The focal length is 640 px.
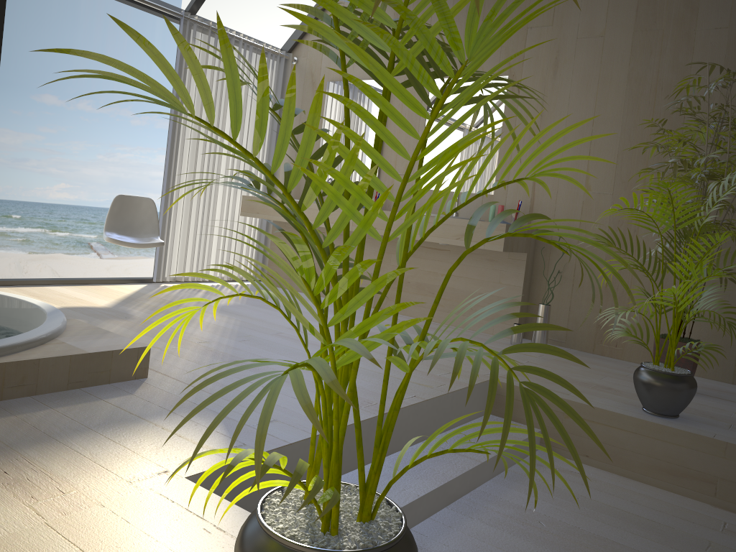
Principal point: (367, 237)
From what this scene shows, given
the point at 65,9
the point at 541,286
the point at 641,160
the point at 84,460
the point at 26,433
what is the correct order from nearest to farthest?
the point at 84,460
the point at 26,433
the point at 641,160
the point at 541,286
the point at 65,9

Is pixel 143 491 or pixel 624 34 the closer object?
pixel 143 491

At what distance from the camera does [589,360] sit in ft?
12.8

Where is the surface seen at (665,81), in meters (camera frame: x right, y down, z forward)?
(1.85, -0.97, 3.97)

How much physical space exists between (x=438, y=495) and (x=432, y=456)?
128cm

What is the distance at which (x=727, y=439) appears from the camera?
2551 millimetres

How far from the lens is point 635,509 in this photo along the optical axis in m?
2.41

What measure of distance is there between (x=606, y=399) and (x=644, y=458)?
1.09 feet

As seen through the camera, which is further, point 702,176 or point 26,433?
point 702,176

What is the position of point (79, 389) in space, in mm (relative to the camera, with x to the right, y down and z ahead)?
(-1010, 532, 2226)

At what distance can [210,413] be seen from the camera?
214cm

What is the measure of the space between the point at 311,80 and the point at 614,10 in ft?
8.58

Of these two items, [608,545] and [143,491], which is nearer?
[143,491]

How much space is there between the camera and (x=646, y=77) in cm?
403

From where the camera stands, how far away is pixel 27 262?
13.7 meters

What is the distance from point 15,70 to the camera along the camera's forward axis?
1317 centimetres

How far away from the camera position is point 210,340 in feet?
10.6

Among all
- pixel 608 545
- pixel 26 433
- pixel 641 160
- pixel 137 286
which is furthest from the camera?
pixel 137 286

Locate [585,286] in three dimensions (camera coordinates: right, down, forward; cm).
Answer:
(144, 32, 420)

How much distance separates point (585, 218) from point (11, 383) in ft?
11.3

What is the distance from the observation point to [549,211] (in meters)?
4.37

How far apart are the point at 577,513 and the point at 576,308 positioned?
2.08m

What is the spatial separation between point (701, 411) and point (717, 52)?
7.08 feet
